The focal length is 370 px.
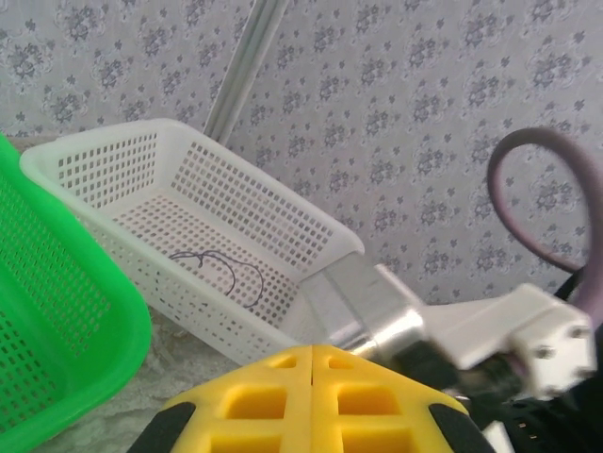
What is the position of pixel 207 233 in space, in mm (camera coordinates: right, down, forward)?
(-144, 9, 541)

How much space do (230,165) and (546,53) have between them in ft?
1.55

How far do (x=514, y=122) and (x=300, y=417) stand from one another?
601 mm

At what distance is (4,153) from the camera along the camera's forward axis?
33.5 centimetres

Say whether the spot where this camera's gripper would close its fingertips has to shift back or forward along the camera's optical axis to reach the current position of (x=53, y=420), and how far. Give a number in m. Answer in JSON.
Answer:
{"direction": "forward", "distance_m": 0.110}

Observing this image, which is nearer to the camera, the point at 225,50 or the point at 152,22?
the point at 152,22

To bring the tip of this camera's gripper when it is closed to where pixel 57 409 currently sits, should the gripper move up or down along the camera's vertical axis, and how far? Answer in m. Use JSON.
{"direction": "down", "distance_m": 0.069}

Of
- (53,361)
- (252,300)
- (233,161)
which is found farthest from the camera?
(233,161)

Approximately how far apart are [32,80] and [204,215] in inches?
11.58

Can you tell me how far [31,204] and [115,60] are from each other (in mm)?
350

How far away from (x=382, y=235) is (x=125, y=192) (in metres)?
0.43

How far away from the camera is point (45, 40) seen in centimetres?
48.2

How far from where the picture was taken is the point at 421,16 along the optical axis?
22.78 inches

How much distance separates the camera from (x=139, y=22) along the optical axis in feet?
1.82

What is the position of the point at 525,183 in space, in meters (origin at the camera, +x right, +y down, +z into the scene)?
(0.327, -0.065, 0.548)

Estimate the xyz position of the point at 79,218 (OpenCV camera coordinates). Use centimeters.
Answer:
(-19.9, -0.8, 32.3)

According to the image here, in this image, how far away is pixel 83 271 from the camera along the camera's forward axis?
0.974ft

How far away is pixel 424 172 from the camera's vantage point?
2.040 feet

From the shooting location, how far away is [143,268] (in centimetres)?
34.6

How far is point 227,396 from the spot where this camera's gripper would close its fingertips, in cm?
3.1

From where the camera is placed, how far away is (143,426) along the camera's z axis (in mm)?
312

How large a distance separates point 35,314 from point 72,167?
15.7 centimetres

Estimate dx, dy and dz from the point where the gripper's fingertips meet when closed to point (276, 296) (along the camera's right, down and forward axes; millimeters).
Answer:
(-42, 61, 417)

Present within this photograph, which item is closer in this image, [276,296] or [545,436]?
[545,436]

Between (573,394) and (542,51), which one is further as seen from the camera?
(542,51)

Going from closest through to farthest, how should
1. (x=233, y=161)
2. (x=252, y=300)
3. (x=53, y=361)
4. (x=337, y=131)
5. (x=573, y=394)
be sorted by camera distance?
(x=573, y=394)
(x=53, y=361)
(x=252, y=300)
(x=233, y=161)
(x=337, y=131)

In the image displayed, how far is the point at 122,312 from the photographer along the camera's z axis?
0.28 m
